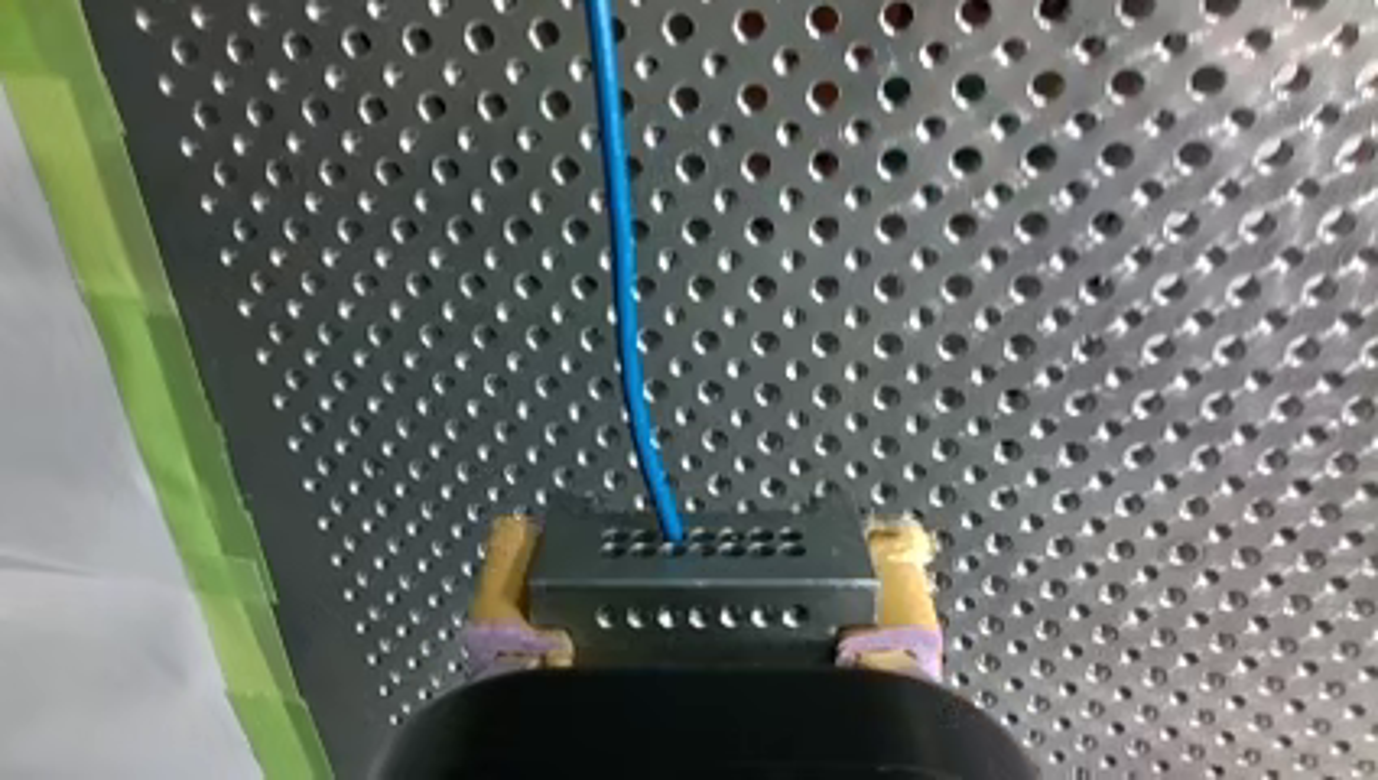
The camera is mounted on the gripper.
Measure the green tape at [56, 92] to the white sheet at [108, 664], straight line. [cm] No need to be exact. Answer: 30
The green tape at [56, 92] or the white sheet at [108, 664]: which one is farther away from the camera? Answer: white sheet
